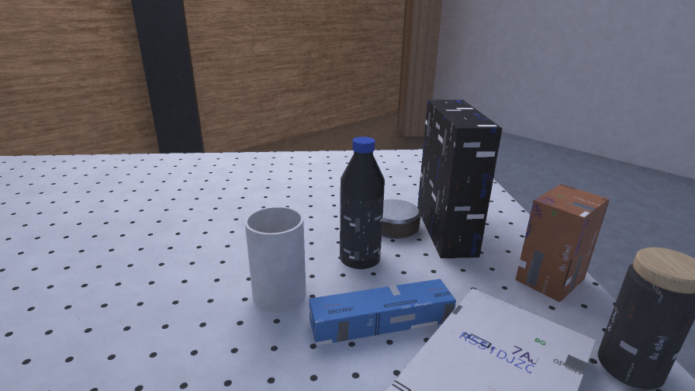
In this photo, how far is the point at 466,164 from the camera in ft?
1.905

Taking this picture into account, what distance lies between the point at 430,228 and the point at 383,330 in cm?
24.5

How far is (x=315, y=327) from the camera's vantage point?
0.472 m

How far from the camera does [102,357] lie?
46.4 cm

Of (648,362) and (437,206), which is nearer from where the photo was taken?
(648,362)

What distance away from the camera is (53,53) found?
216.0cm

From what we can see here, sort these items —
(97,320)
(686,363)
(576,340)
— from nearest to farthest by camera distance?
(576,340)
(97,320)
(686,363)

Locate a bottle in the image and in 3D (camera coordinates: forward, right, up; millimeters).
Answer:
[361, 207], at (575, 20, -16)

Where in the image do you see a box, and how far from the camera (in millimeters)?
(560, 240), 532 millimeters

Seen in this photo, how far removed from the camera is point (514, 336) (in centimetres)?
46.3

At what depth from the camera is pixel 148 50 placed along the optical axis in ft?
7.178

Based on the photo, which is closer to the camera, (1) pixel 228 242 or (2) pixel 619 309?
(2) pixel 619 309

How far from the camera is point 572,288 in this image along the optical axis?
1.880 ft

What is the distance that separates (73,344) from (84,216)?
0.337 m

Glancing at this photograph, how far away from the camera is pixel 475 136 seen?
1.851ft

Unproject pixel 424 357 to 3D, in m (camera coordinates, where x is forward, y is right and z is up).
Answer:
(0.434, 0.079, -0.166)

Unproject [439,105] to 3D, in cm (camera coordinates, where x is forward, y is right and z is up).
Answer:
(67.2, 14.6, 14.4)

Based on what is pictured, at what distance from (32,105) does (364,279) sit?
92.55 inches

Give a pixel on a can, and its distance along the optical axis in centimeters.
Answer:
(399,219), 68.5 centimeters

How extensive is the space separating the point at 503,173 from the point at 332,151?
77.68 inches
